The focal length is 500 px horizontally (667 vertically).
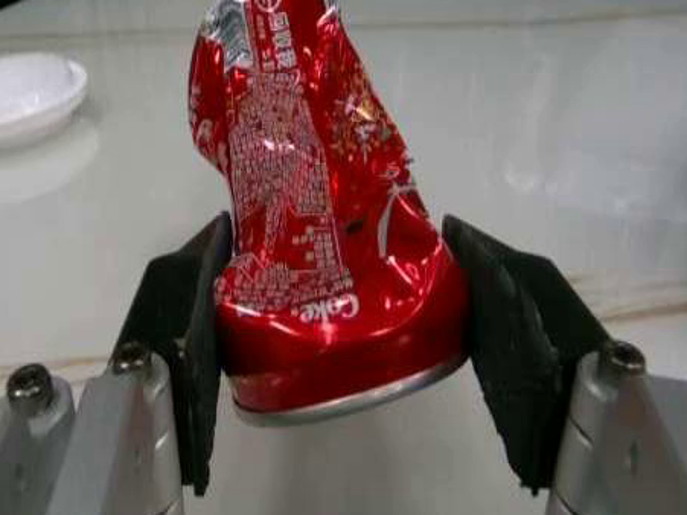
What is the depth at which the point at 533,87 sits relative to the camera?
327 mm

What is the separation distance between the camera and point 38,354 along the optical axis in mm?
161

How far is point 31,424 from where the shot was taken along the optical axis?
78 mm

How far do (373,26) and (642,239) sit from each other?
27.6cm

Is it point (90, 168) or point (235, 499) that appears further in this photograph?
point (90, 168)

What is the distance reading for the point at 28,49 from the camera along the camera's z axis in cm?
39.7

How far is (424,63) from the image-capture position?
1.180 ft

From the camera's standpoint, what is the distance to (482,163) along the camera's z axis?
0.844 feet

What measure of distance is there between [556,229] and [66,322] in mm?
198

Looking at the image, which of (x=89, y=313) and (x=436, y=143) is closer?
(x=89, y=313)

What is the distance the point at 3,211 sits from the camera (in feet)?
0.731

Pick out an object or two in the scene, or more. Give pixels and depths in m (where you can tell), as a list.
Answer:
- can (314,183)
- small white dish (8,95): 0.303 m

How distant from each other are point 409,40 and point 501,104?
4.60 inches

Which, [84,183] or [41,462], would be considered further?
[84,183]

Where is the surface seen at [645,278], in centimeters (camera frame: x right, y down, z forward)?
(11.1, 0.6, 19.6)

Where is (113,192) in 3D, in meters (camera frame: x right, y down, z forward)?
(-0.115, -0.024, 0.234)

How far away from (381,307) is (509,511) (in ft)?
0.179

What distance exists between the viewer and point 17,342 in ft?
0.540
